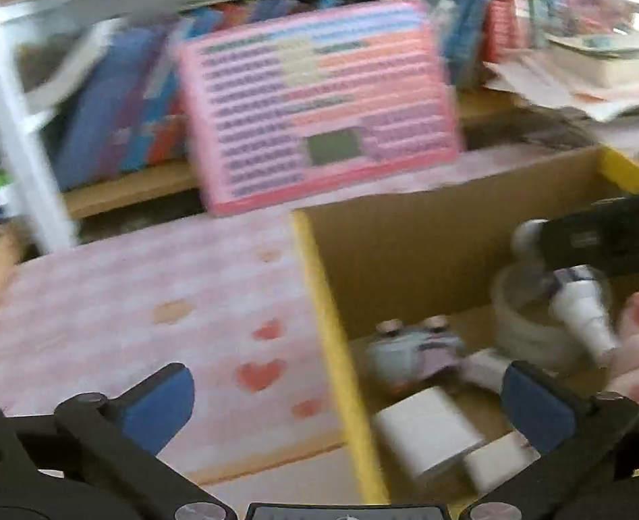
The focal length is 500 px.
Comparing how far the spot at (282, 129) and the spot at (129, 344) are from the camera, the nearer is the spot at (129, 344).
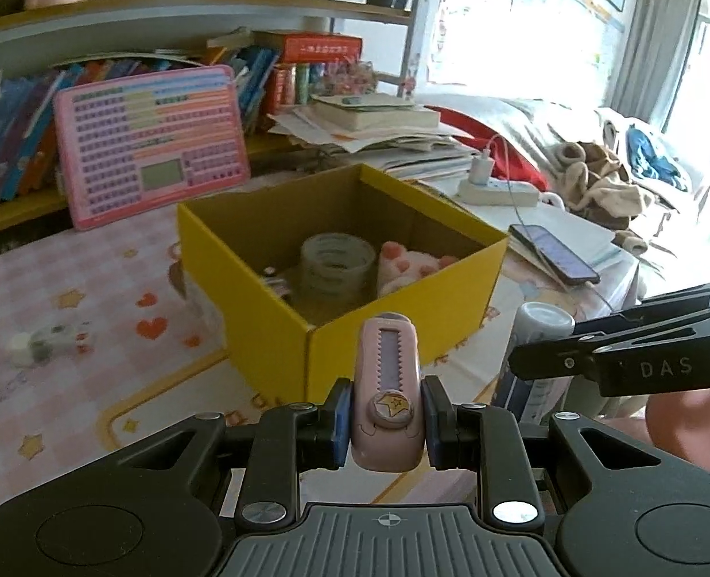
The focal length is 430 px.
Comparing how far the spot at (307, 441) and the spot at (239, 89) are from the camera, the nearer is the spot at (307, 441).
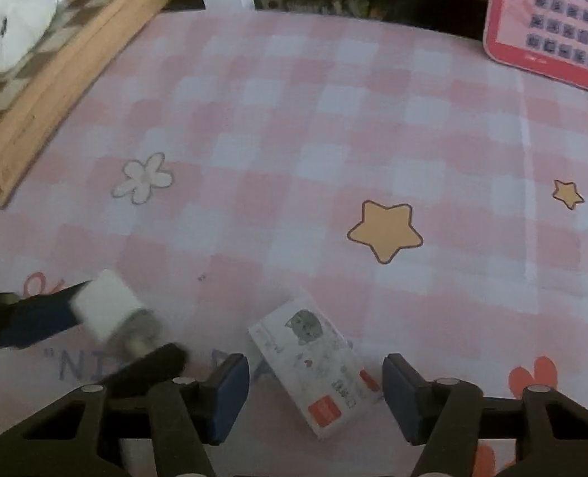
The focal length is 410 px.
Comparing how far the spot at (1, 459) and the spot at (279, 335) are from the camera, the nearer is the spot at (1, 459).
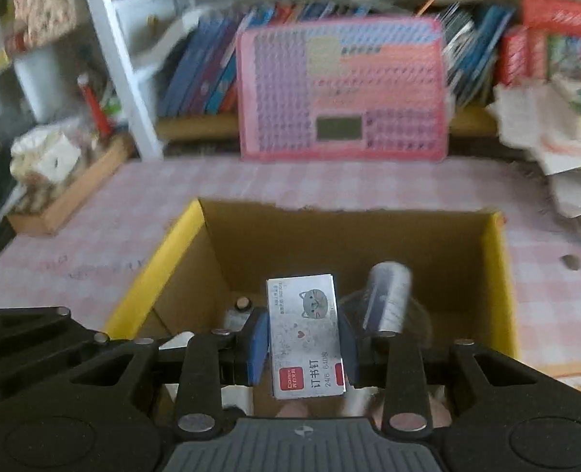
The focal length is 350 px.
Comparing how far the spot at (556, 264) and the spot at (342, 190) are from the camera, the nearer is the spot at (556, 264).
